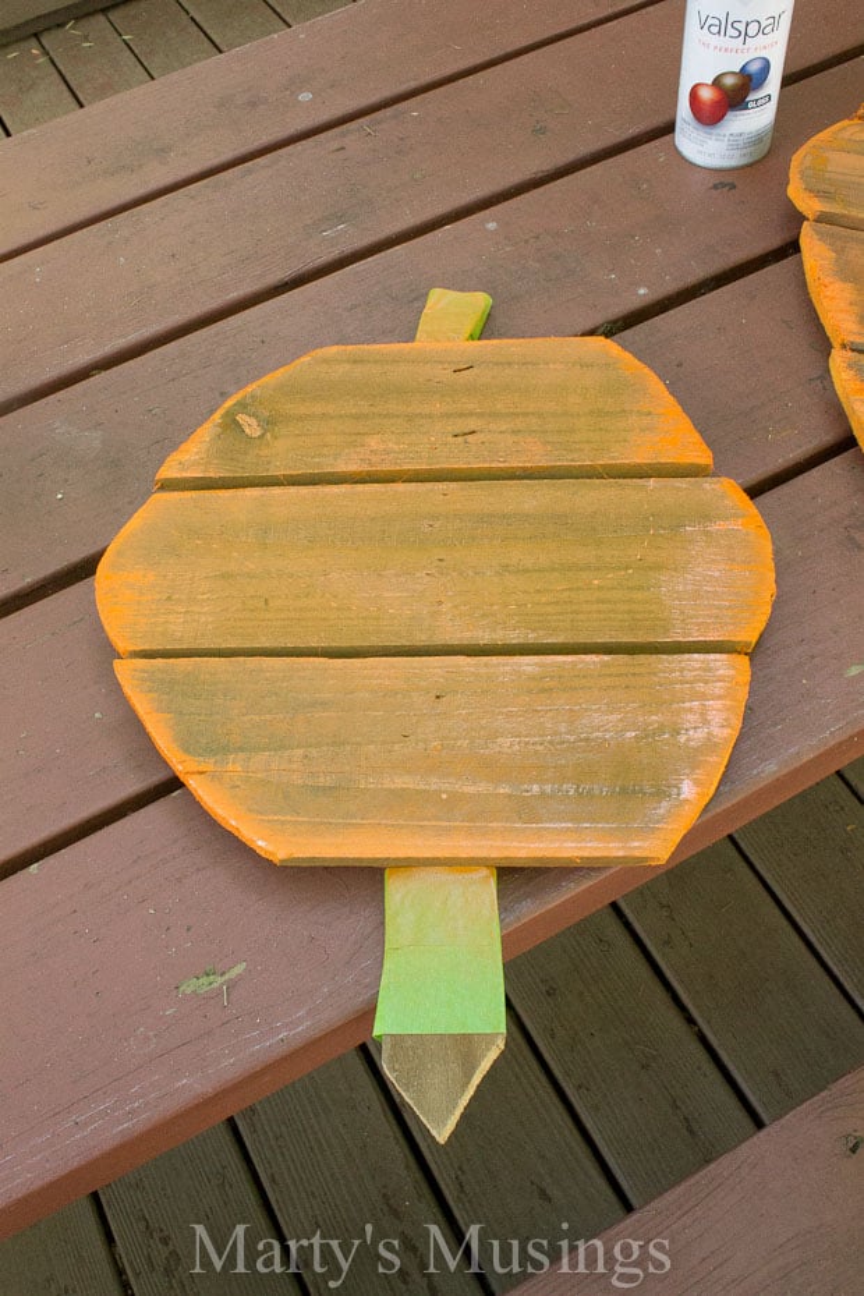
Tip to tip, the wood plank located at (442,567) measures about 40.3 centimeters.
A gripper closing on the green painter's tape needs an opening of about 6.3 centimeters.
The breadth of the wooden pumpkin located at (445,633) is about 38.0 centimeters.
